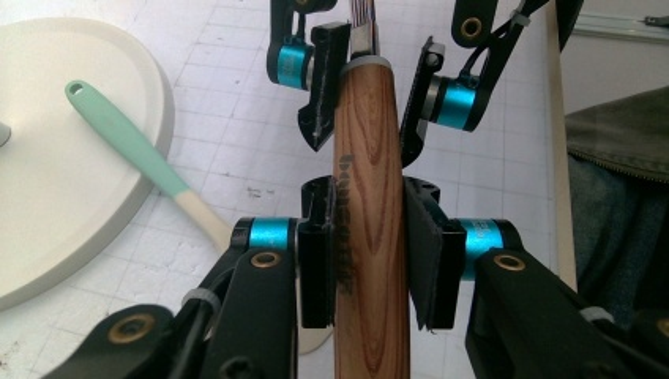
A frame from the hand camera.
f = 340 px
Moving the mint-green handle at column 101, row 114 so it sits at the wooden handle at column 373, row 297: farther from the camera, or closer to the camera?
closer
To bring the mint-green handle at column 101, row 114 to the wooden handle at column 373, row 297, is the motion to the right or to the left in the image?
right
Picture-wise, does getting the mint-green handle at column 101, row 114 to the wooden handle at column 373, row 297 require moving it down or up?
down
